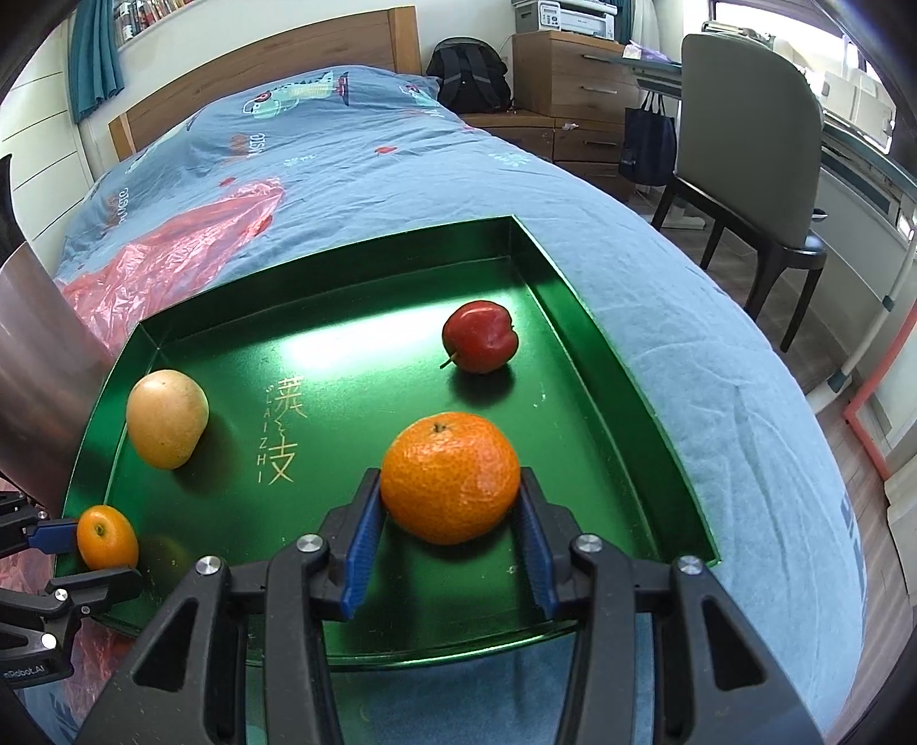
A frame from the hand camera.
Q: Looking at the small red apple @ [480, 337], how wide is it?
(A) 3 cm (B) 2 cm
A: A
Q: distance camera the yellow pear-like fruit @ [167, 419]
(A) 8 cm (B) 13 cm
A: B
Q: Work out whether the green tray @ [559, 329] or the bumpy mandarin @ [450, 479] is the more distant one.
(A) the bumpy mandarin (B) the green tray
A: B
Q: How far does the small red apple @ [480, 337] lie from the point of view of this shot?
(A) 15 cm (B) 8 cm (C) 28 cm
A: A
